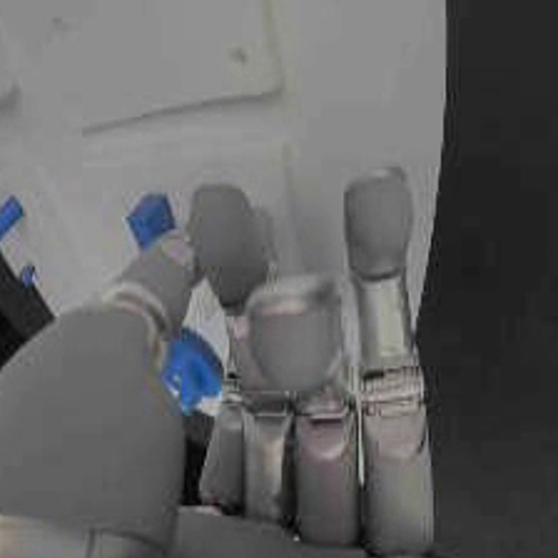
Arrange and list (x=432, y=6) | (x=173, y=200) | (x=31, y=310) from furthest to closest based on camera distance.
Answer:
1. (x=31, y=310)
2. (x=173, y=200)
3. (x=432, y=6)

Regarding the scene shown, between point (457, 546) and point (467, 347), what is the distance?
0.215 m

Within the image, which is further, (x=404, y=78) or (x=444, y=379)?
(x=444, y=379)

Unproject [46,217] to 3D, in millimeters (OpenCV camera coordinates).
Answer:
(-155, -37, 191)

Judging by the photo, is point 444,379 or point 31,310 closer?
point 444,379

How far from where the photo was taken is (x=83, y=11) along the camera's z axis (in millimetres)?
99

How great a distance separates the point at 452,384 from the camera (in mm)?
155

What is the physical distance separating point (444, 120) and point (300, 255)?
0.069 meters

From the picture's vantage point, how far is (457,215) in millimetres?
111

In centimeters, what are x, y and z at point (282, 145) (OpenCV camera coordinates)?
(0.2, -3.7, 11.6)

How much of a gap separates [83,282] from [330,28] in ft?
0.775

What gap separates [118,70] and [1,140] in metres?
0.146

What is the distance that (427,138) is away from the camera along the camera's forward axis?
0.323ft

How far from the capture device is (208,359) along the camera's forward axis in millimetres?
206

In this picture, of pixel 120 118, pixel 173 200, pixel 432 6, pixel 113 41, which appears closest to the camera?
pixel 432 6

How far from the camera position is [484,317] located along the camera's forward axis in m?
0.128

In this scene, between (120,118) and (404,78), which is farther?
(120,118)

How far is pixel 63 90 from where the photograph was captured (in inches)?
4.96

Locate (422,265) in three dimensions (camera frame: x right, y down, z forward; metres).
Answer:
(0.054, -0.005, 0.123)

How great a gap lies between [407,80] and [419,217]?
37 millimetres

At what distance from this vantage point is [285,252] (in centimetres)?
14.0

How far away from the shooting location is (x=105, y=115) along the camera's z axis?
12.6 centimetres

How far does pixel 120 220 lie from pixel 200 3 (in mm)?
113
